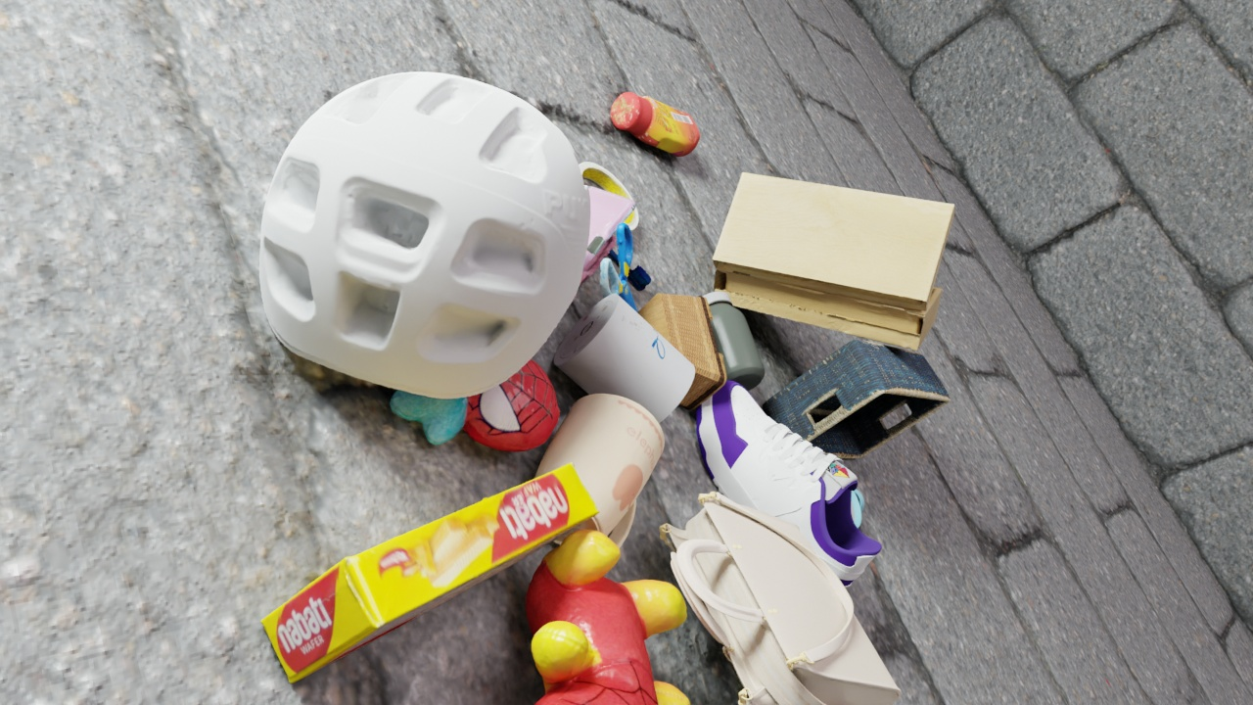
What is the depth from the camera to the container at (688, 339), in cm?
91.3
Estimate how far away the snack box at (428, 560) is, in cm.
55.0
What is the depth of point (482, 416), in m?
0.64
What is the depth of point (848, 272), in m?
0.98
